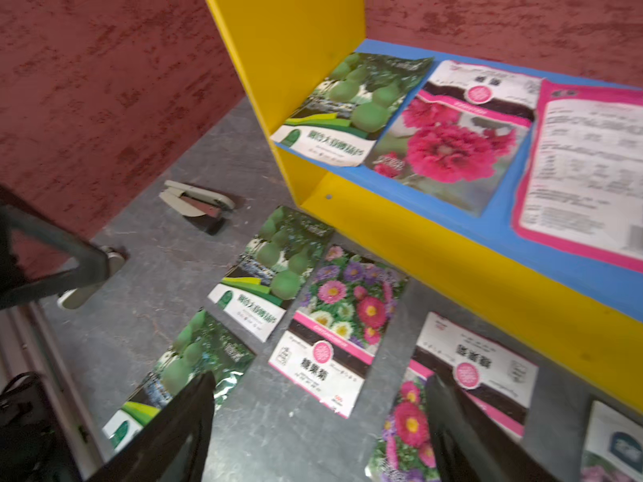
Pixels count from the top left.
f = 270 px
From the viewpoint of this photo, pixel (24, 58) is 38.5 cm away.
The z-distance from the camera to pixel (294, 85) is 31.1 cm.
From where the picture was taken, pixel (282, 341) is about 34.8 cm away.
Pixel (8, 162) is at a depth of 41.9 cm.
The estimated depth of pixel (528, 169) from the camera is 23.1 cm.
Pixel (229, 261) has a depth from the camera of 42.3 cm.
